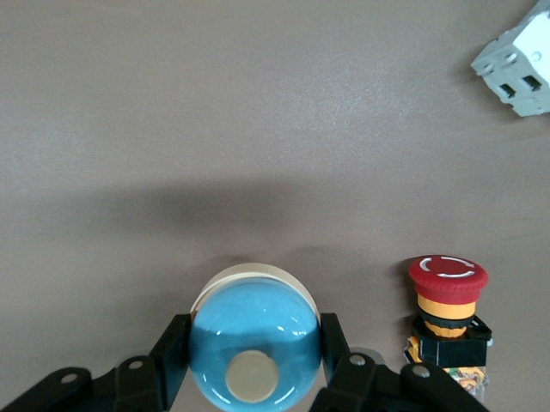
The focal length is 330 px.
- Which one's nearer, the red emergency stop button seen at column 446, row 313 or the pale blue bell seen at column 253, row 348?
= pale blue bell
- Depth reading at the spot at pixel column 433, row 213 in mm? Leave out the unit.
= 191
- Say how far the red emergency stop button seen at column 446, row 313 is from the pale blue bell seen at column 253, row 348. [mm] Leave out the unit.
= 105
